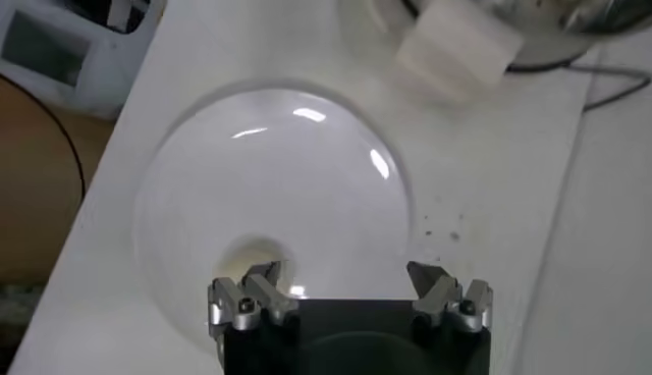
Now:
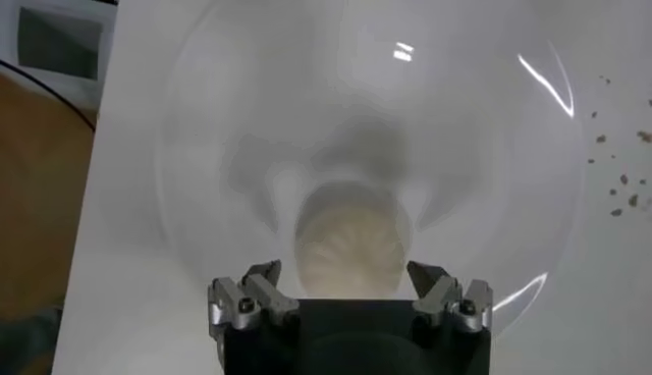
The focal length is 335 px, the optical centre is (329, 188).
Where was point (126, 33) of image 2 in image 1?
[130, 113]
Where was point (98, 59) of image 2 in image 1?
[80, 72]
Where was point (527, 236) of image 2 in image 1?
[370, 287]
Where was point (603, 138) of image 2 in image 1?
[429, 231]
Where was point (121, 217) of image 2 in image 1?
[101, 235]
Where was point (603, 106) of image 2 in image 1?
[432, 211]
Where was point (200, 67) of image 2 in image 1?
[177, 148]
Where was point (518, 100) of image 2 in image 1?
[377, 201]
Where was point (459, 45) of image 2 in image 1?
[347, 161]
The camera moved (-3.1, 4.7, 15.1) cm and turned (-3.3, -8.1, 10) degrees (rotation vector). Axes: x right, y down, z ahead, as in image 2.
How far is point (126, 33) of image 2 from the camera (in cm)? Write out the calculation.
Match in image 1: (130, 113)
Lens distortion: small
Without the rotation = (130, 113) rotated by (3.3, 8.1, -10) degrees = (177, 128)
Disparity in y = 128 − 33 = 95 px
Pixels from centre = 128 − 188 = -60 px
Depth = (focal length × move down − pixels from centre × move ahead) ÷ disparity = (335 × 4.7 − (-60) × 15.1) ÷ 95 = (1574.5 − (-906)) ÷ 95 = 2480.5 ÷ 95 = 26.1 cm
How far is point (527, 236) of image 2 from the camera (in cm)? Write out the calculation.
Match in image 1: (370, 287)
Lens distortion: small
Without the rotation = (370, 287) rotated by (3.3, 8.1, -10) degrees = (433, 256)
Disparity in x = 433 − 527 = -94 px
Pixels from centre = 433 − 329 = 104 px
Depth = (focal length × move right − pixels from centre × move ahead) ÷ disparity = (335 × (-3.1) − 104 × 15.1) ÷ (-94) = (-1038.5 − 1570.4) ÷ (-94) = -2608.9 ÷ (-94) = 27.8 cm
